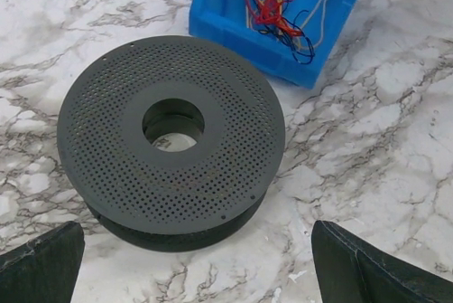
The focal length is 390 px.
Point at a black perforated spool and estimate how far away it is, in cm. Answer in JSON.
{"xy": [103, 140], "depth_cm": 33.3}
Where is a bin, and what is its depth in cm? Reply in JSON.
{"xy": [220, 14], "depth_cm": 43.3}
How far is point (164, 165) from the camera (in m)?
0.33
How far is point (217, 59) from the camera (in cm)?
37.6
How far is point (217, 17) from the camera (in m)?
0.41
